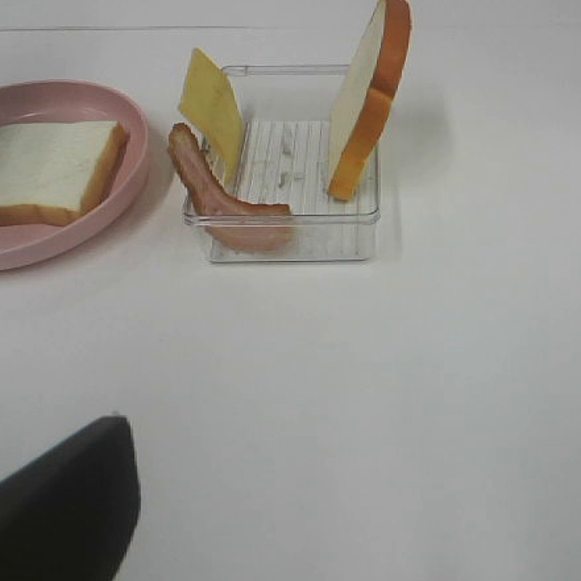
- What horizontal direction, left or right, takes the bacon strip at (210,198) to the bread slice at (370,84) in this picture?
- right
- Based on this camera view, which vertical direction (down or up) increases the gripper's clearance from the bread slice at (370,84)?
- down
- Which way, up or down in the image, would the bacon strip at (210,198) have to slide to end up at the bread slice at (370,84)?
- up
